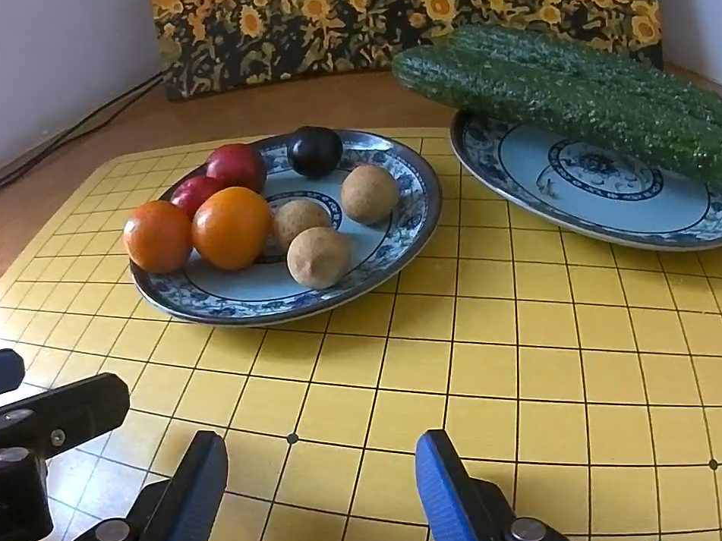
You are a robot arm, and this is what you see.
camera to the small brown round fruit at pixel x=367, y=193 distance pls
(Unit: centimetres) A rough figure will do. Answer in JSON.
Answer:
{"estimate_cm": 19}
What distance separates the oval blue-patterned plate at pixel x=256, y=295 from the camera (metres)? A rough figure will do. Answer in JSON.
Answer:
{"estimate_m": 0.19}
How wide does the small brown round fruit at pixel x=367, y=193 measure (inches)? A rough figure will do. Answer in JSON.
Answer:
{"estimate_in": 1}
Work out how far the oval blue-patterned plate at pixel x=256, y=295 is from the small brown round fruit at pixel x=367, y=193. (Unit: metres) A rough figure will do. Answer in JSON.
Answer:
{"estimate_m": 0.06}
